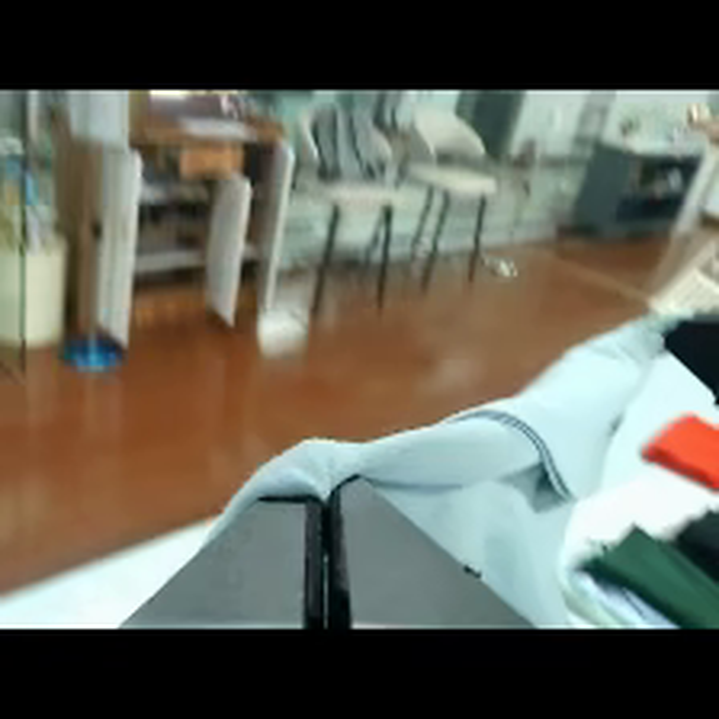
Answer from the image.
| depth at pixel (59, 200) | 2.81 m |
| pixel (107, 178) depth | 2.69 m |
| distance pixel (110, 309) to pixel (213, 293) | 0.56 m |
| camera depth of pixel (81, 146) | 2.67 m |
| range to pixel (213, 293) | 3.37 m |
| pixel (110, 309) z-depth | 2.92 m |
